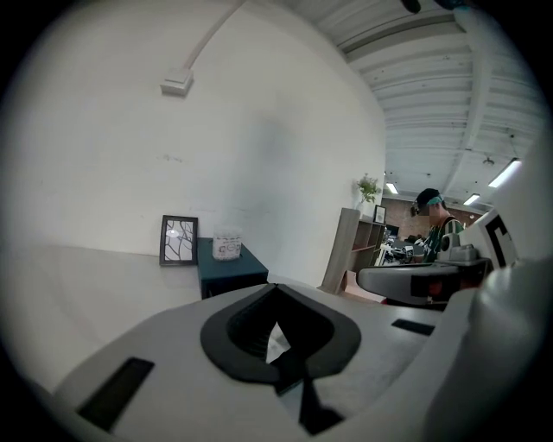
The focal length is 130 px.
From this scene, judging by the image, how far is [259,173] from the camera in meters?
0.473

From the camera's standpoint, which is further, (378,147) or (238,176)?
(378,147)

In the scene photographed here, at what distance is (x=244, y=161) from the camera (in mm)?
433

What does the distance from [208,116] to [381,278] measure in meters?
0.559

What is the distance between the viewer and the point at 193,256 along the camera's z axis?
13.86 inches

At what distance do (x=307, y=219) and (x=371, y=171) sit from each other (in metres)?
0.934

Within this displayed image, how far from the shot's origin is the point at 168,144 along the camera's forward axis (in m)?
0.292

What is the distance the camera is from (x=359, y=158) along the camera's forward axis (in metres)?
0.844

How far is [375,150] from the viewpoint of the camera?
39.87 inches

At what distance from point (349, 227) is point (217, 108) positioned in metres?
0.894

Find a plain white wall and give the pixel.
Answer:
(130, 155)

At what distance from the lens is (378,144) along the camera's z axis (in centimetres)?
103.7

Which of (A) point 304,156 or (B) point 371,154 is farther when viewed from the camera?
(B) point 371,154

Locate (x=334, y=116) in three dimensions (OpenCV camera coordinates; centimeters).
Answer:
(35.3, -64.1, 62.4)

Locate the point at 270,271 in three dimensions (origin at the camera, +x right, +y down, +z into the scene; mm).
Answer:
(-27, 239, 600)

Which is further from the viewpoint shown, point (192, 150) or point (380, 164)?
point (380, 164)

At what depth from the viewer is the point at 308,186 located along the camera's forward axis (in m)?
0.617

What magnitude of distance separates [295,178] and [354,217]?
474 mm
